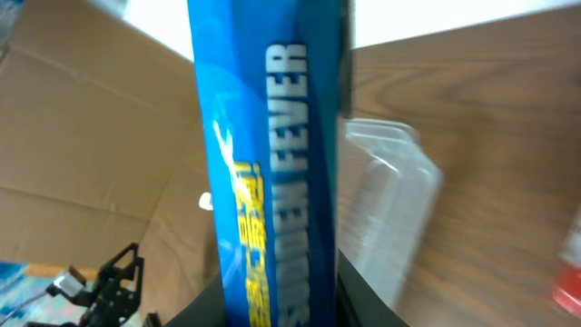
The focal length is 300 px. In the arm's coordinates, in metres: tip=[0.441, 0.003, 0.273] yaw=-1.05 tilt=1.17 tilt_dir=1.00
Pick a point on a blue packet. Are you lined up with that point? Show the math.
Blue packet: at (269, 44)
Spot straight below the gripper: (521, 312)
Offset right in the image ~ 0.047 m, after correcting for the viewing angle (in raw pixels, the point is left of the landing spot)
Offset up in the image ~ 0.024 m
Image right, in the arm's axes = (cos(yaw), sin(yaw)) = (cos(-1.05), sin(-1.05)) = (0.498, -0.867)
Image up, in the arm's axes = (-sin(yaw), cos(yaw)) = (0.867, 0.498)
Move = offset right * image right + offset up * image up = 0.047 * (0.498, -0.867) + 0.024 * (0.867, 0.498) = (0.044, -0.029) m
Goal = tip + move = (0.441, 0.003) + (0.044, -0.029) = (0.485, -0.026) m
Length of the move = sqrt(0.044**2 + (-0.029)**2) = 0.053 m
Lined up (within 0.02 m)? 0.053 >= 0.02, so no
